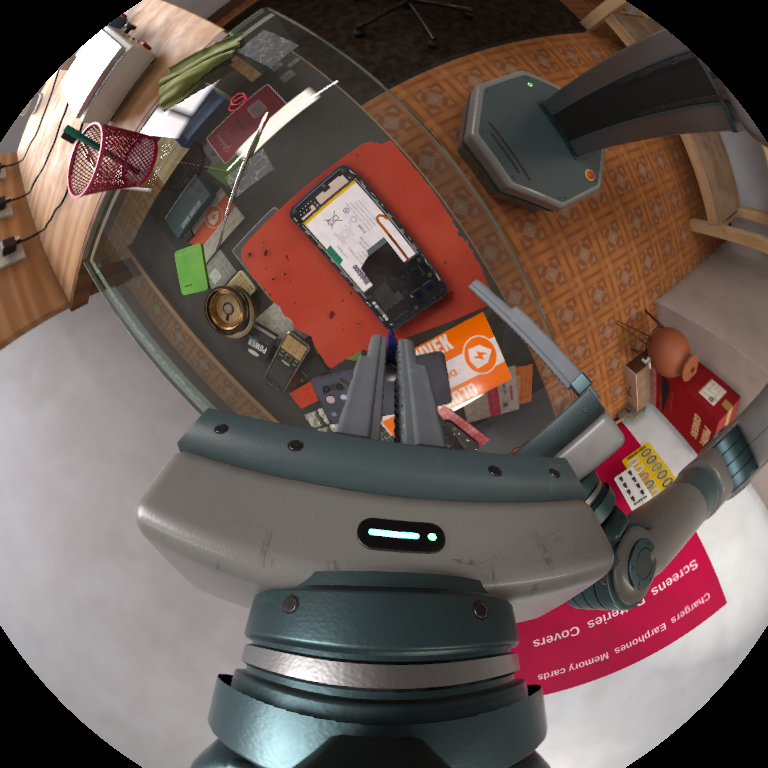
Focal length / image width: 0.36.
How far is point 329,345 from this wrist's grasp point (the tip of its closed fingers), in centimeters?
11.3

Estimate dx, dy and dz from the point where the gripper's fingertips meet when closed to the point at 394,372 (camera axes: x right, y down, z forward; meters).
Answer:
(0.002, 0.017, -0.033)

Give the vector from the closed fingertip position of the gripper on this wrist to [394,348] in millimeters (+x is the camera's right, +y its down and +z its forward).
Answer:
(3, -2, -5)

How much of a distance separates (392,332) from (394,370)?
3.04 inches

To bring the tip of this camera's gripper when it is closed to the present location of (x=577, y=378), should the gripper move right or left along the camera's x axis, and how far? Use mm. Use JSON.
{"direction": "right", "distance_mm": 133}

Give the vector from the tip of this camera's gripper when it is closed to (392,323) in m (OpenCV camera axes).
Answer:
(0.004, -0.037, 0.066)

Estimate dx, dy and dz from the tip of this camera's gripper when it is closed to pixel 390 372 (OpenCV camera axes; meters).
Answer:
(-0.001, 0.017, -0.033)

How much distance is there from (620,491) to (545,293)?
123.7 cm

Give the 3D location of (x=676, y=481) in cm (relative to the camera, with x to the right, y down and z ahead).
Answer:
(33.9, 11.3, 17.0)

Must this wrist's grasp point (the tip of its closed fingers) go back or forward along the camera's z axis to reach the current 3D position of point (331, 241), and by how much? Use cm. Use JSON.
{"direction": "forward", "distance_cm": 2.5}

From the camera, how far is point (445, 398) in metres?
0.327

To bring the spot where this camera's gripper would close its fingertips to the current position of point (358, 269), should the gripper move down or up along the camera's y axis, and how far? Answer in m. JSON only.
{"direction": "up", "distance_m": 0.085}

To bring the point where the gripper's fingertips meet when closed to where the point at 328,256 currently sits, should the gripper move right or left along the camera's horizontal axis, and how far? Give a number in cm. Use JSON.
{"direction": "left", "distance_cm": 5.8}

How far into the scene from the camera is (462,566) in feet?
0.151

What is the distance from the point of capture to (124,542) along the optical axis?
62.8 centimetres

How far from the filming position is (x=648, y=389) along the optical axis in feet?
3.849

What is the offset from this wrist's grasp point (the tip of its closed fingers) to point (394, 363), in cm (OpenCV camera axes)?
(0.2, 1.1, -2.5)

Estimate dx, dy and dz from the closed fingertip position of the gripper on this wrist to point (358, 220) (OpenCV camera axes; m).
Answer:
(-0.029, -0.126, 0.013)

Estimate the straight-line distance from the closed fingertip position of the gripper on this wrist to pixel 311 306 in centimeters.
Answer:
12.0
